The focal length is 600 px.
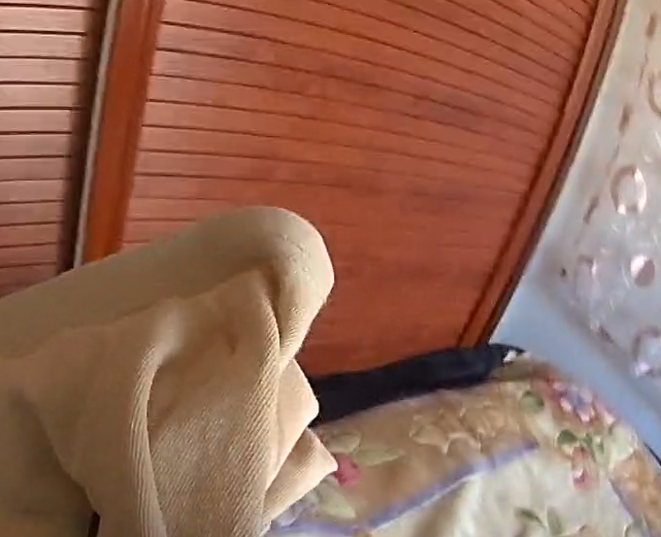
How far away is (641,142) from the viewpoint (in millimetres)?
1623

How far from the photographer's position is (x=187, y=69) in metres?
0.516

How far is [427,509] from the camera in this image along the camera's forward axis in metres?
0.692

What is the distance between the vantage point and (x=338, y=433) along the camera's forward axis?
72.7 centimetres

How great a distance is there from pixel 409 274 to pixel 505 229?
0.676 feet

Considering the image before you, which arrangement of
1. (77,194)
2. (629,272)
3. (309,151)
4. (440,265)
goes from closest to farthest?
(77,194) → (309,151) → (440,265) → (629,272)

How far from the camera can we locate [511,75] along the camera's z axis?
76.6cm

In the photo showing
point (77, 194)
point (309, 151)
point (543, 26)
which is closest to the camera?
point (77, 194)

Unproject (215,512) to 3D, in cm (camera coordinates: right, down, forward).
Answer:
(-1.5, 3.4, 7.8)

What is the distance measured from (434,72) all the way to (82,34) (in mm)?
400

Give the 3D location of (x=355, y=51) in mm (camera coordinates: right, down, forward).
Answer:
(37, -229, 612)

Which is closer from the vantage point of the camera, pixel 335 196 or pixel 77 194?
pixel 77 194

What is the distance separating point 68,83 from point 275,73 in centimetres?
19.8

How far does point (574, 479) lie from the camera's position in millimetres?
884

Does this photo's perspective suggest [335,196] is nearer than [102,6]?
No

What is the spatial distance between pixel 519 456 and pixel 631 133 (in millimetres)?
1235

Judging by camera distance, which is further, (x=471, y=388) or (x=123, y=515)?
(x=471, y=388)

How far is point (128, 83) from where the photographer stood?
19.14 inches

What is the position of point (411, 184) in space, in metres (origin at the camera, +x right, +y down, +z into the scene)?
(0.106, -0.107, 0.764)

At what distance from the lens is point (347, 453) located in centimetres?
69.7

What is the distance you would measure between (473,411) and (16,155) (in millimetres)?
735

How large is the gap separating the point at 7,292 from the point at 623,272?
169.6 cm

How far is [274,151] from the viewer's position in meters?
0.618
